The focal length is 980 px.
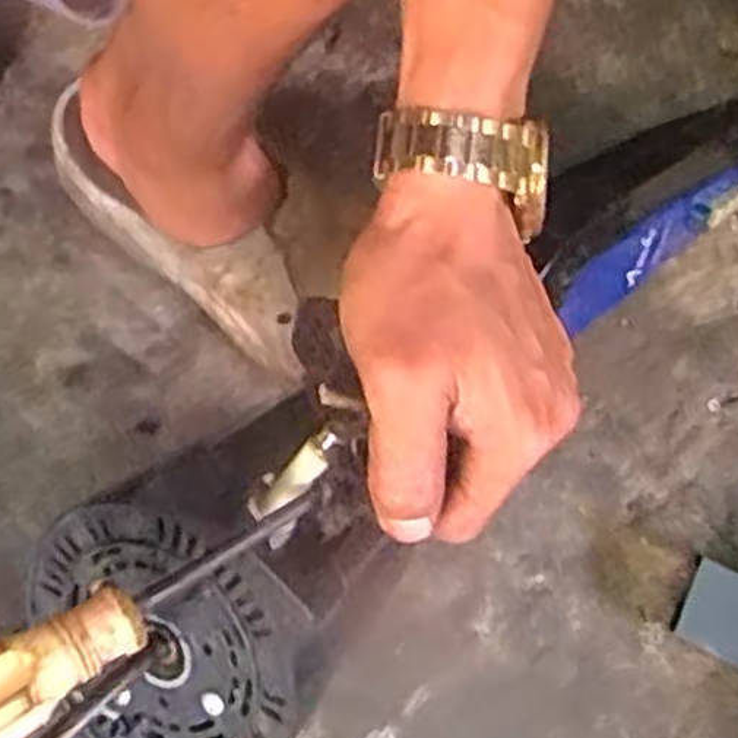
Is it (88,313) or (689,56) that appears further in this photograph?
(689,56)

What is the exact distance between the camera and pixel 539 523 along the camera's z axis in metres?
0.515

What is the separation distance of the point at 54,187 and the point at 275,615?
37.5cm

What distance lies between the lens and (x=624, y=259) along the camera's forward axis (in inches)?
18.62

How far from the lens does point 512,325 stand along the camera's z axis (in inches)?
12.13

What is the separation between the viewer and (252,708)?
35.0cm

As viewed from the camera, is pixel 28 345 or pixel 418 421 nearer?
pixel 418 421

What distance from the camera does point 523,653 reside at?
490 mm

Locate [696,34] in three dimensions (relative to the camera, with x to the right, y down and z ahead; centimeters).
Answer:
(23.9, -24.4, 68.1)

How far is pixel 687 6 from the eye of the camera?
0.699 m

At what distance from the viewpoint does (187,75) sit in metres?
0.400

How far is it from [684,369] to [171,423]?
291 millimetres

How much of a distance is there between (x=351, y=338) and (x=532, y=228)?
0.080m

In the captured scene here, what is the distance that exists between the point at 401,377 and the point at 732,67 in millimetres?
516

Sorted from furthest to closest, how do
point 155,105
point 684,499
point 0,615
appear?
1. point 684,499
2. point 0,615
3. point 155,105

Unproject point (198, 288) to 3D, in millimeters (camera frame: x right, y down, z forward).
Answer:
(-92, -44, 530)

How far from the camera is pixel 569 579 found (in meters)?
0.504

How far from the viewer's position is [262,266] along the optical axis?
48.5 cm

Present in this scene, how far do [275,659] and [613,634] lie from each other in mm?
220

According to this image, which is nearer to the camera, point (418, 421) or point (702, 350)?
point (418, 421)

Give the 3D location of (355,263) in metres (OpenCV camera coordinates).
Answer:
(-0.004, -0.034, 0.308)

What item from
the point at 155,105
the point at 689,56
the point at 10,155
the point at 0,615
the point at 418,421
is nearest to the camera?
the point at 418,421

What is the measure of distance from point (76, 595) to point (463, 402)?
175 mm
